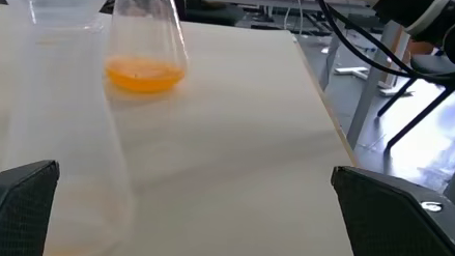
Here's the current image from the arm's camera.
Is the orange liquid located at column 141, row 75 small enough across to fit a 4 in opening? Yes
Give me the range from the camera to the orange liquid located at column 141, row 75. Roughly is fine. Depth: 44 cm.
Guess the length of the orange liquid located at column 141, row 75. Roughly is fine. Around 8 cm long.
